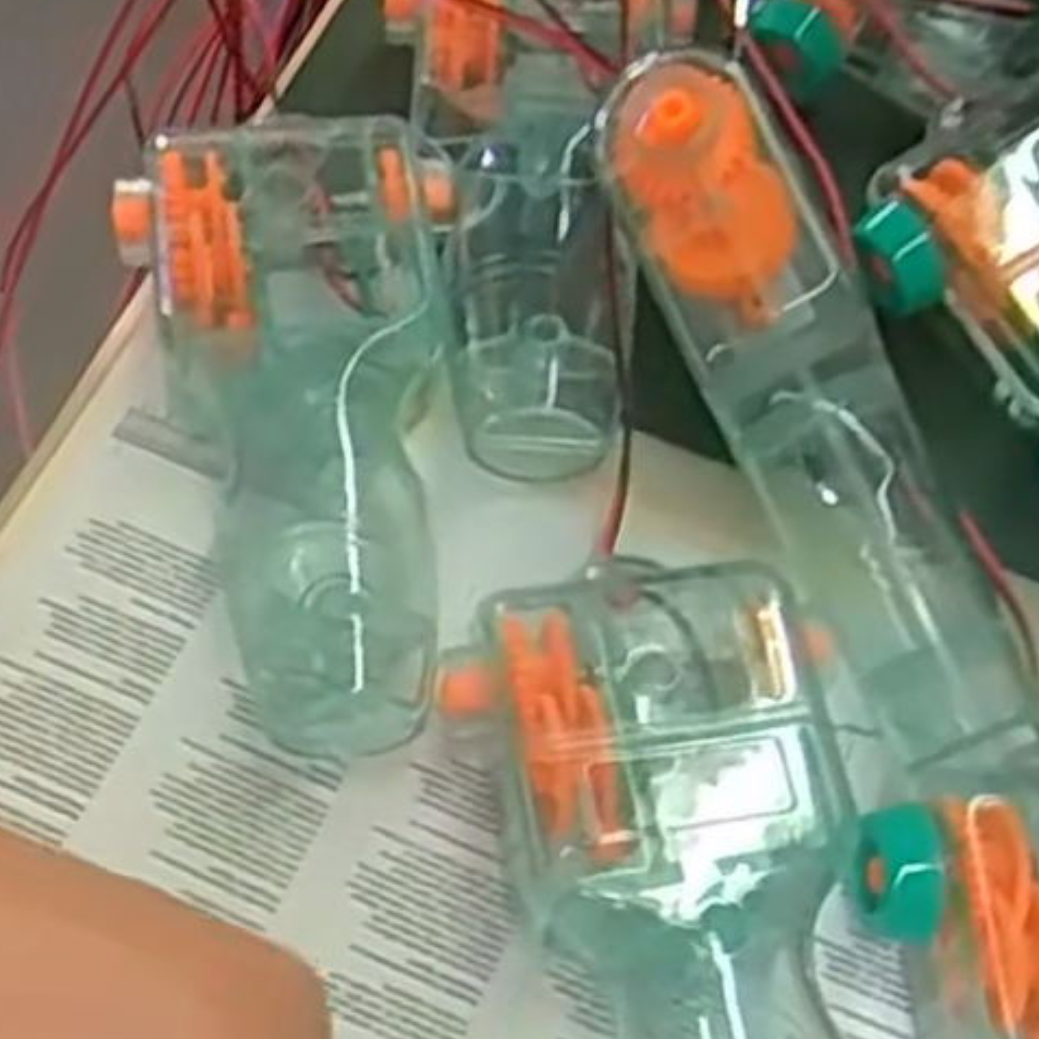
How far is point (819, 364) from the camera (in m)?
0.235
